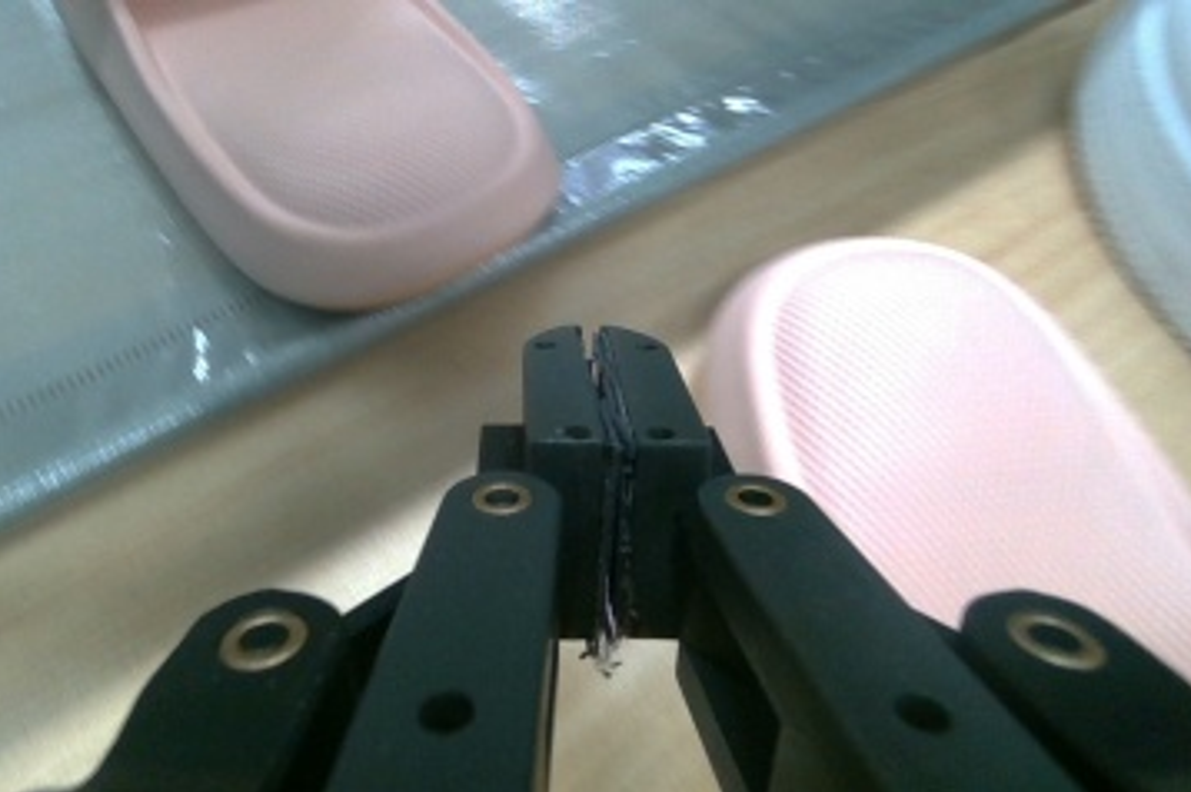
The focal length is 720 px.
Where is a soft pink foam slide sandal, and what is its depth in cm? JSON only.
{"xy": [334, 124], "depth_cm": 17.5}
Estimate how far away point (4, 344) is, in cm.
17.7
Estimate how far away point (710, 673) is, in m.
0.075
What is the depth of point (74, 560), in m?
0.153
